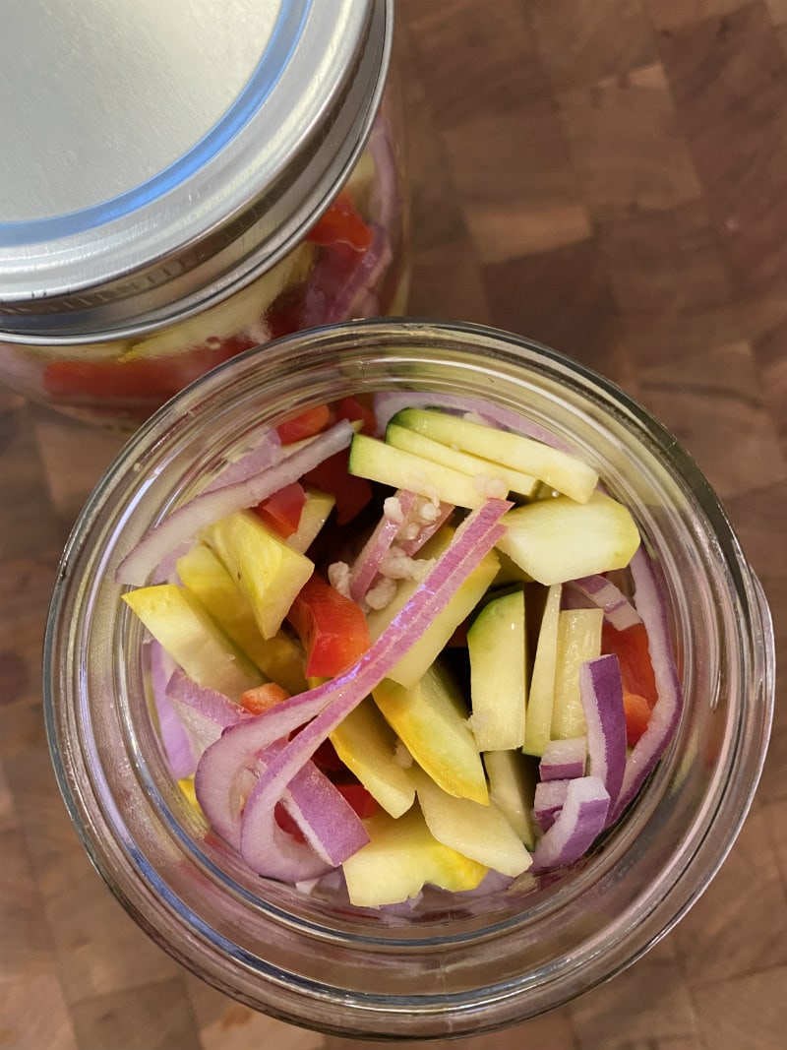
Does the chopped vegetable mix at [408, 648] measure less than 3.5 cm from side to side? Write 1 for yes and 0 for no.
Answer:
0
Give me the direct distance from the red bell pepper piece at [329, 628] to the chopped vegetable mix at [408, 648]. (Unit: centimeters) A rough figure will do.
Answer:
1
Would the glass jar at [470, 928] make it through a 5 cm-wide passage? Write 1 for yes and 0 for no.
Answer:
0
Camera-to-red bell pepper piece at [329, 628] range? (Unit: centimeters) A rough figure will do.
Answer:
18
